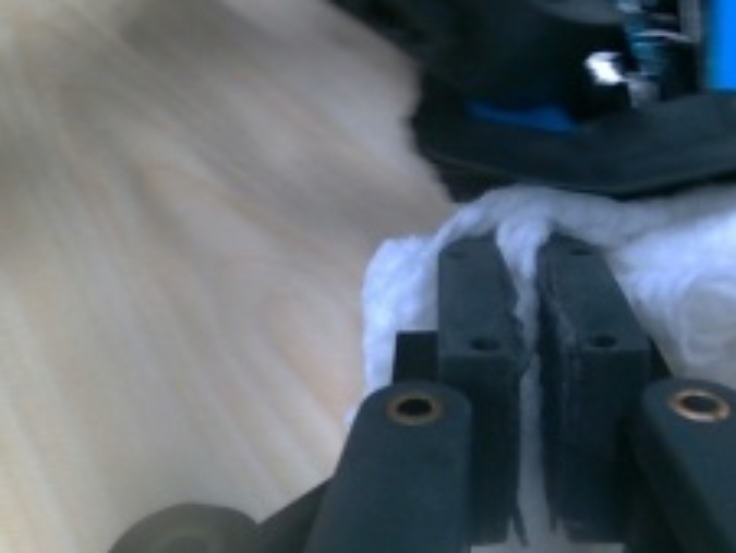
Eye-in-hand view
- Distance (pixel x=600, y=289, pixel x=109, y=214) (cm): 11.8
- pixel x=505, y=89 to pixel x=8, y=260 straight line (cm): 12.1
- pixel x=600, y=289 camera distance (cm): 7.6
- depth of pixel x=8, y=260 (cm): 16.5
